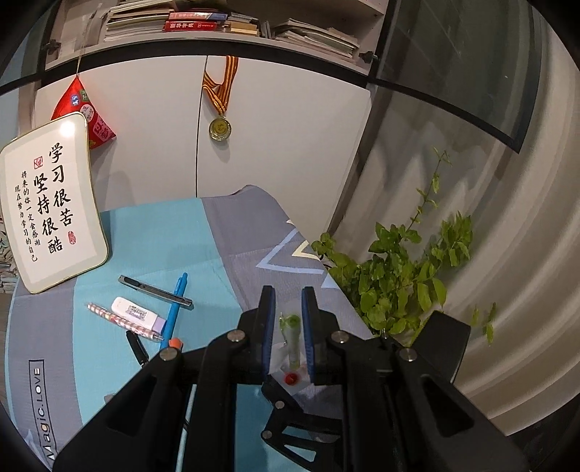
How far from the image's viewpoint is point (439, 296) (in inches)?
18.42

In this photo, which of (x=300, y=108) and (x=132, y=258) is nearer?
(x=132, y=258)

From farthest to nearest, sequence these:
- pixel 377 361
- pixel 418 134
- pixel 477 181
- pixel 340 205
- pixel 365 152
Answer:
pixel 340 205 > pixel 365 152 > pixel 418 134 > pixel 477 181 > pixel 377 361

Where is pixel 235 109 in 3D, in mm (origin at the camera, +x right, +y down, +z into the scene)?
(-143, -329, 492)

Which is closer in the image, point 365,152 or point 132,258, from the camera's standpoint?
point 132,258

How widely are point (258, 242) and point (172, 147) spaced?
0.369 m

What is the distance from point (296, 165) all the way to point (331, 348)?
66.6 centimetres

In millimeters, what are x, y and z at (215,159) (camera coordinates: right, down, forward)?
(-210, -214, 564)

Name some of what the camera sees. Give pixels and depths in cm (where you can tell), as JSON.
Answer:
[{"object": "striped pencil", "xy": [119, 321], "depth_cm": 19.4}, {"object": "blue pen", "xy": [175, 305], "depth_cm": 24.4}, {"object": "green pen", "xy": [292, 336]}, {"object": "eraser", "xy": [134, 312], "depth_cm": 20.7}, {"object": "blue-grey cloth", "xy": [152, 232], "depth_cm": 33.3}, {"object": "utility knife", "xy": [156, 291], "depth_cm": 24.8}]

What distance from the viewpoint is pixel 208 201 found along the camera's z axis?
434 millimetres

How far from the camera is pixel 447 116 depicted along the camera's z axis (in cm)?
45.4

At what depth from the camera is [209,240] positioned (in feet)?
1.152

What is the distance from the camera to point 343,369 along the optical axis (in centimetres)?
6.5

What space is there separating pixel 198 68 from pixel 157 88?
0.349 ft

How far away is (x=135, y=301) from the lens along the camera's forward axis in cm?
23.3

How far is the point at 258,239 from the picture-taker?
0.382 meters

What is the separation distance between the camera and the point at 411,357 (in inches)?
2.45

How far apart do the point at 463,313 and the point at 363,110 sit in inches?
29.21
